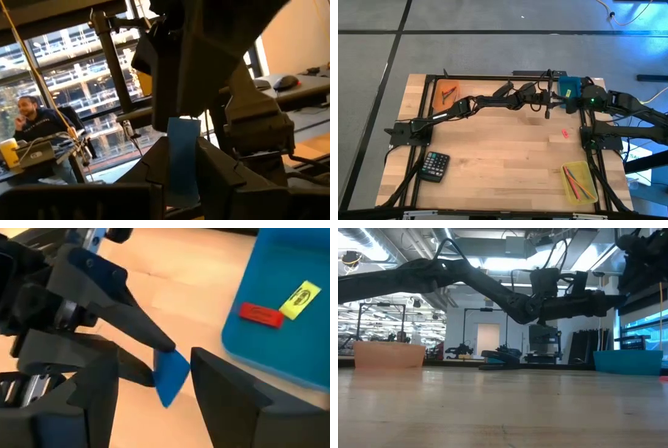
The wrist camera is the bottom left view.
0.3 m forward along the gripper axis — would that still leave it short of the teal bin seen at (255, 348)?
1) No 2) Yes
1) No
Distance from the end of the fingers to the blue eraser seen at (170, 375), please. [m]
0.014 m
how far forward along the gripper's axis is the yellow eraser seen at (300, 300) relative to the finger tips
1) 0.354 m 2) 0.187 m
2) 0.187 m
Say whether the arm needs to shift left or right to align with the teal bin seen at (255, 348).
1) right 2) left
1) right
